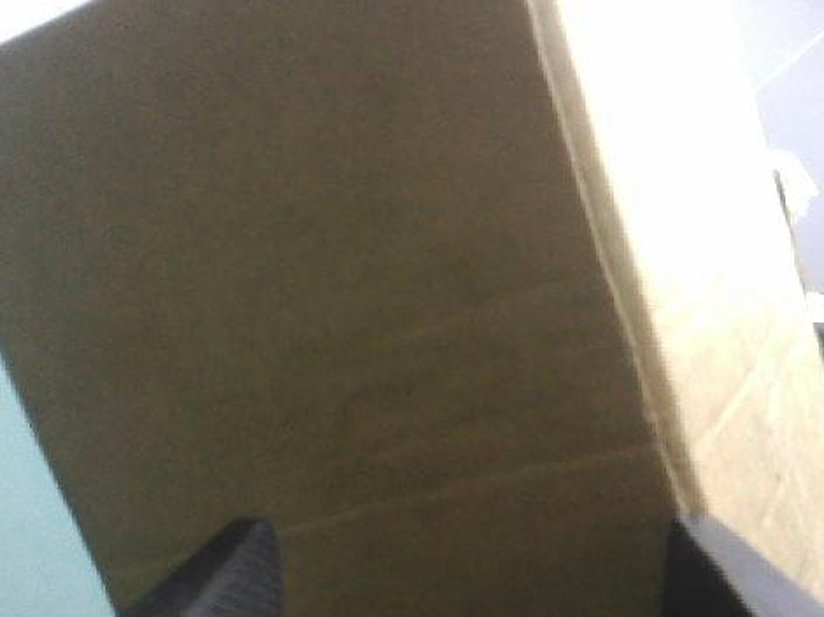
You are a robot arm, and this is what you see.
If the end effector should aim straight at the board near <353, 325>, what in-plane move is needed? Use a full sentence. Before approaching the board near <353, 325>, the arm must first move 0.7 inches left and 1.2 inches up.
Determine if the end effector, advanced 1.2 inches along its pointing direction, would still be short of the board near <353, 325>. No
